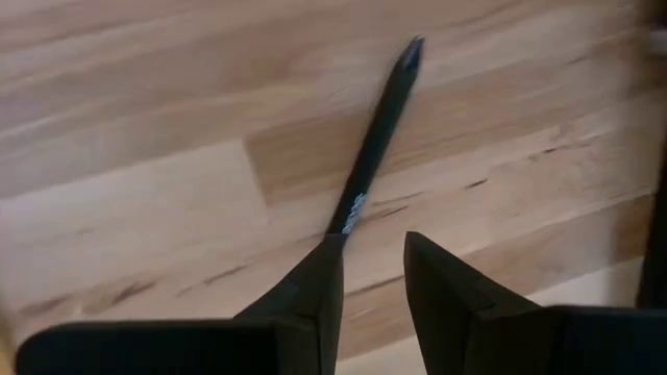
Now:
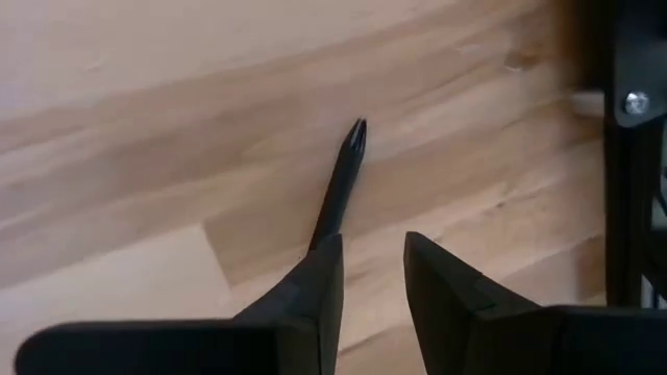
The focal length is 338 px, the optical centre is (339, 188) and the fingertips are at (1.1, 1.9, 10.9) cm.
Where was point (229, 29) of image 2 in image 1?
out of view
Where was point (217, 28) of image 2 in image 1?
out of view
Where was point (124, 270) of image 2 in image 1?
[162, 180]
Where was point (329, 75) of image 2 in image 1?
out of view
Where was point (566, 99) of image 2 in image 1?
[641, 37]
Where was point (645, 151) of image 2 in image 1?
out of view
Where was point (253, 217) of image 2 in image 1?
[295, 136]
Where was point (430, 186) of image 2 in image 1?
[481, 122]
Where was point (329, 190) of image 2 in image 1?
[375, 118]
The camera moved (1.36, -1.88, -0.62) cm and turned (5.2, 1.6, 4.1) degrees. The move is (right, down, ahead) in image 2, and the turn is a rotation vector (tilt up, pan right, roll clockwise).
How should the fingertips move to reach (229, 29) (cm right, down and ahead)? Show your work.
Match in image 1: out of view, so can't triangulate
Estimated depth ≈ 11.9 cm
Right of the camera = (x - centre x) * depth / focal length = (229 - 339) * 11.9 / 338 = -3.9 cm
Down from the camera = (y - centre y) * depth / focal length = (29 - 188) * 11.9 / 338 = -5.6 cm
From the fingertips = (right, down, depth) - fingertips = (-3.9, -5.6, 11.9) - (1.1, 1.9, 10.9) = (-5.0, -7.5, 1.0) cm
Is that point where the fingertips would close? no
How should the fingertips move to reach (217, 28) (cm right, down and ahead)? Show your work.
Match in image 1: out of view, so can't triangulate
Estimated depth ≈ 11.8 cm
Right of the camera = (x - centre x) * depth / focal length = (217 - 339) * 11.8 / 338 = -4.3 cm
Down from the camera = (y - centre y) * depth / focal length = (28 - 188) * 11.8 / 338 = -5.6 cm
From the fingertips = (right, down, depth) - fingertips = (-4.3, -5.6, 11.8) - (1.1, 1.9, 10.9) = (-5.4, -7.5, 0.9) cm
Is that point where the fingertips would close? no
